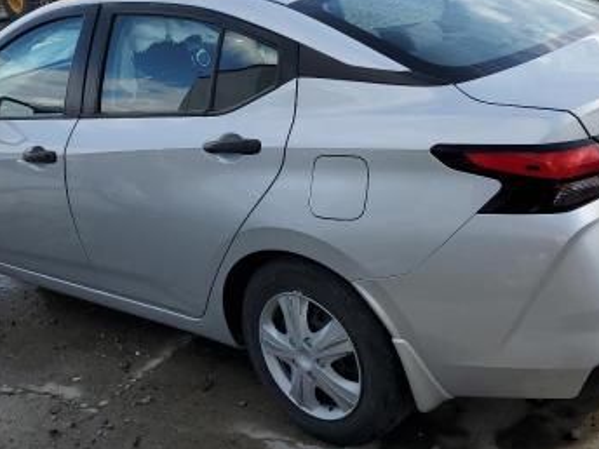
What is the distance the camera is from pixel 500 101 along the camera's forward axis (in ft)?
8.98

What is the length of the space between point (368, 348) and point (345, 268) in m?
0.28

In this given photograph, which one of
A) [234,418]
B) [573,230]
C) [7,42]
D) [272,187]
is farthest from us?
[7,42]

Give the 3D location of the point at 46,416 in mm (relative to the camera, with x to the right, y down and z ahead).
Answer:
(-1021, 775, 3933)

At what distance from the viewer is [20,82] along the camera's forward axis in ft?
14.3

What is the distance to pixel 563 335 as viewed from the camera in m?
2.65

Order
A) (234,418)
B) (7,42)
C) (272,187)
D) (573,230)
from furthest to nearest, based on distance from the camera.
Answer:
(7,42), (234,418), (272,187), (573,230)

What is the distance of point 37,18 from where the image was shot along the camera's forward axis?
424 centimetres

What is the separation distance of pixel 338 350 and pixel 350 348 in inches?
2.3

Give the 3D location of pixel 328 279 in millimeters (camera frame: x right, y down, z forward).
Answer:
(91, 172, 3038)

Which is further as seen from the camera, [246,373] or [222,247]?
[246,373]

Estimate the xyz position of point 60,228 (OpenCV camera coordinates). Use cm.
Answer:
(-102, 2, 414)

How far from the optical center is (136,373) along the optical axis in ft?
13.6

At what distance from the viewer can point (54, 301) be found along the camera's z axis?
505 centimetres

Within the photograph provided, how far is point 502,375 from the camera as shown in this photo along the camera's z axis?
2816mm

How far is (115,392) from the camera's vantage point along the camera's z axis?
13.2ft

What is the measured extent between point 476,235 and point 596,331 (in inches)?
16.3

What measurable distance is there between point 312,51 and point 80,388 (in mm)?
1857

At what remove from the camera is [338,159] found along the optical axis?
2936 mm

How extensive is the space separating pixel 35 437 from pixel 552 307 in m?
2.16

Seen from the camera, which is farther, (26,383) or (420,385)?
(26,383)

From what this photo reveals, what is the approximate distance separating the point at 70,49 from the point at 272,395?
1.67 metres

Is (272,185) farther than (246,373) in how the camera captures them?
No
